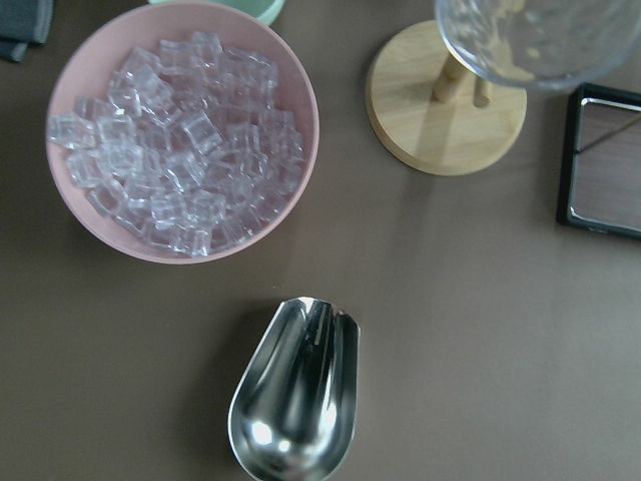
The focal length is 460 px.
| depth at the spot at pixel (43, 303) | 0.409 meters |
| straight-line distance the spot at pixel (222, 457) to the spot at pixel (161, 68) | 0.333 meters |
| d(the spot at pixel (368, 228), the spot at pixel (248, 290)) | 0.120 meters |
